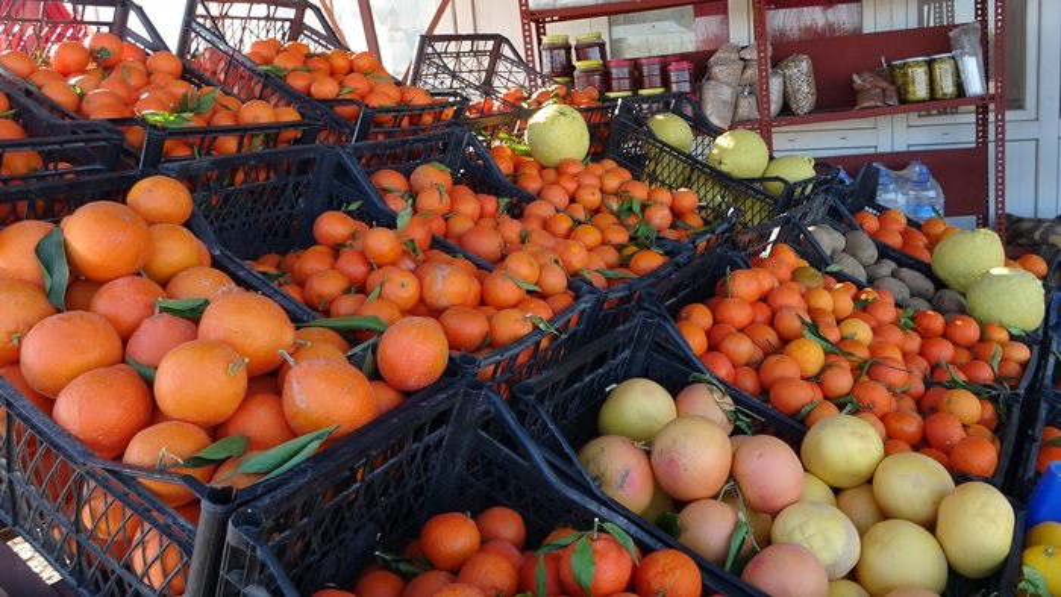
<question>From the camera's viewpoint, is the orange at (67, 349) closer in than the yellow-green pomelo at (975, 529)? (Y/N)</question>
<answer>Y</answer>
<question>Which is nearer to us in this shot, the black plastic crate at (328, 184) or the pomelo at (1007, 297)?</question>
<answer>the black plastic crate</answer>
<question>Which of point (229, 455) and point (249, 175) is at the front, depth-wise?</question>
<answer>point (229, 455)</answer>
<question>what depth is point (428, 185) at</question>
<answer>~1.59 m</answer>
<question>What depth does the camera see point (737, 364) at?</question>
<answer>~1.56 m</answer>
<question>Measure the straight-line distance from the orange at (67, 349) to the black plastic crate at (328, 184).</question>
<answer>~0.54 m</answer>
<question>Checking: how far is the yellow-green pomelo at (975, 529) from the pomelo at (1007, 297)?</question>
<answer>~0.74 m</answer>
